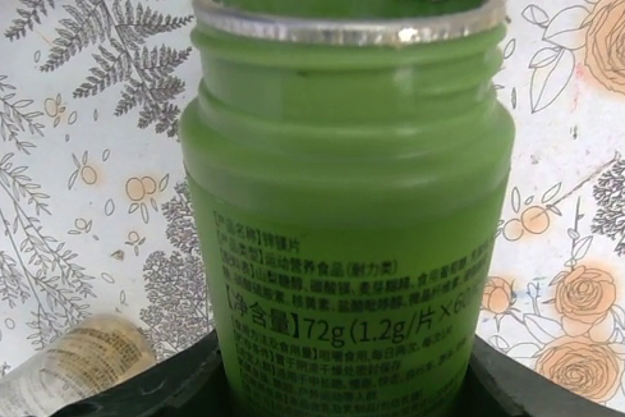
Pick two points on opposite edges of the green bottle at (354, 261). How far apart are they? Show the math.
Real size ≈ 4.3 cm
Edges: (205, 261), (488, 261)
Apparent size = 488 - 205 = 283 px
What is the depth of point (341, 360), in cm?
7.3
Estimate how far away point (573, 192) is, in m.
0.210
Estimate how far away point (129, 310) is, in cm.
26.2
